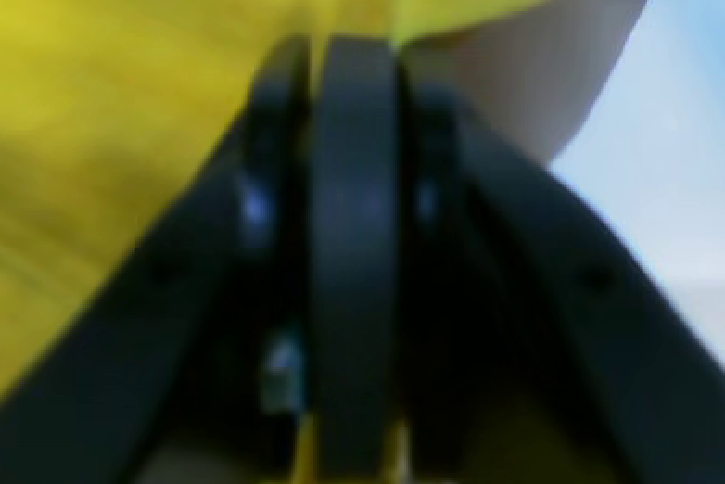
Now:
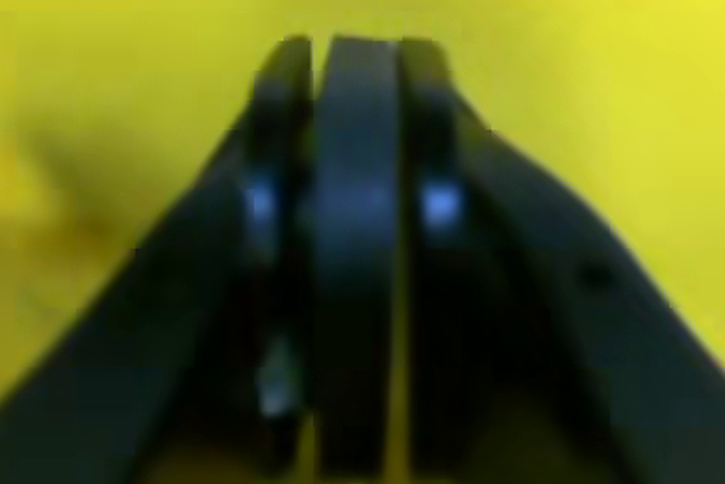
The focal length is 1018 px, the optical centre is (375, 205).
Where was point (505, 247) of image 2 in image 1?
on the gripper
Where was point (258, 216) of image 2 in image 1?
on the gripper
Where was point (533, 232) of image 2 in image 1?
on the gripper
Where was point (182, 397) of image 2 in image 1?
on the gripper
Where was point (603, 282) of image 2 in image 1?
on the gripper
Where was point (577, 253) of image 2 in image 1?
on the gripper
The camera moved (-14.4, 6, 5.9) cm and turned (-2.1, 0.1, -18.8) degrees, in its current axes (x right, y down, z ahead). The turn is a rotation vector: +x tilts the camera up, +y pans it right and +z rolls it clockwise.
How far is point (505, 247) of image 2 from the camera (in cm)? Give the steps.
Match in image 1: it moves with the camera, so can't triangulate
Depth by eye ≈ 8.7 cm
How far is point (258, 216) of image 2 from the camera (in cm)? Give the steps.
Match in image 1: it moves with the camera, so can't triangulate
Depth by eye ≈ 9.1 cm
